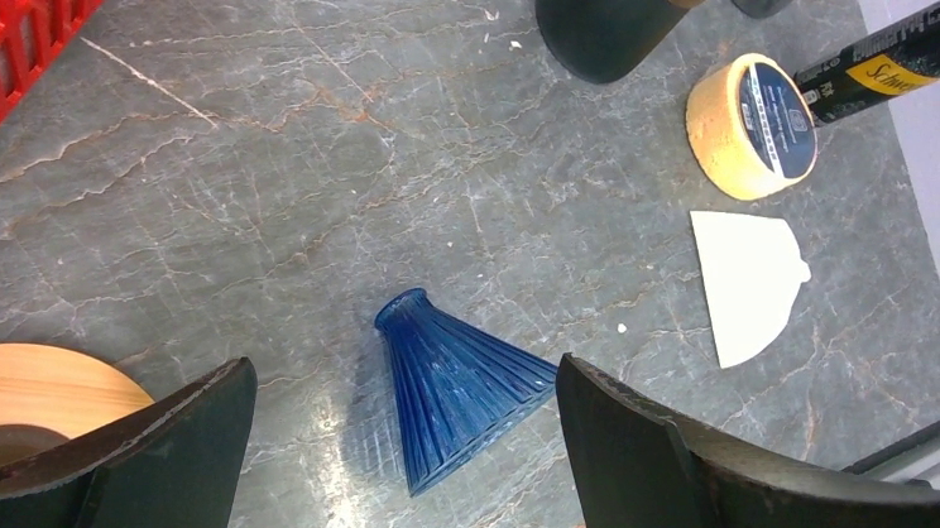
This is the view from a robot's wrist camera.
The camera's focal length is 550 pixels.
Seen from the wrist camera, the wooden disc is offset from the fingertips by 14cm to the left.
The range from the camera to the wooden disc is 20cm.
